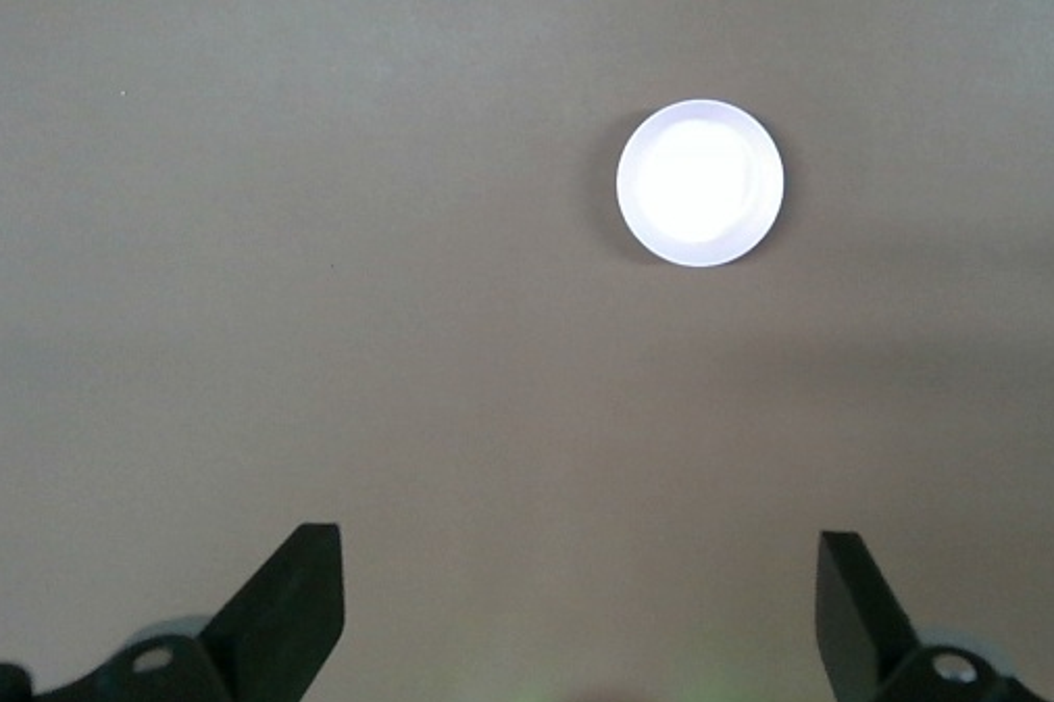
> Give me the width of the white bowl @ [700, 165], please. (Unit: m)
0.122m
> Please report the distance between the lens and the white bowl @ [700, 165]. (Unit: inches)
24.3in
